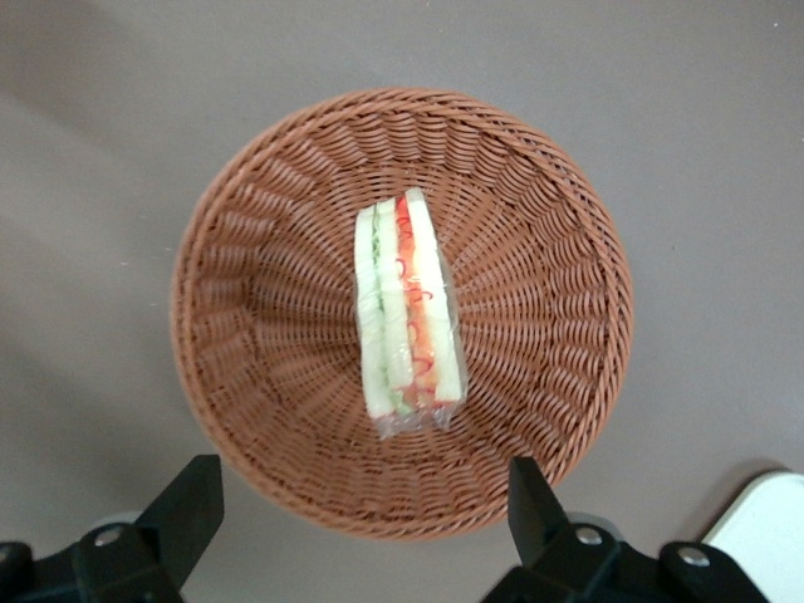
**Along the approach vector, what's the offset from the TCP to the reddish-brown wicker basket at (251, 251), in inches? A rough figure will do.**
Estimated 7 in.

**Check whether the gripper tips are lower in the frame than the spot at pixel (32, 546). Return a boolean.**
False.

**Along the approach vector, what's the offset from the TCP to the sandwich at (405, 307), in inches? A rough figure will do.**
Estimated 4 in.

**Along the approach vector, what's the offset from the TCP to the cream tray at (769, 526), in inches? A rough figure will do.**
Estimated 8 in.

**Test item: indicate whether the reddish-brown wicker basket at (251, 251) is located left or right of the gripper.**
Looks like left.

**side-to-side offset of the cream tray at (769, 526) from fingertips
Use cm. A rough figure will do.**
About 30 cm to the right.

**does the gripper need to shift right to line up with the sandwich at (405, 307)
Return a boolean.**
True

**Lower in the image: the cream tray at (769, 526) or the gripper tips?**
In the image, the cream tray at (769, 526) appears lower than the gripper tips.

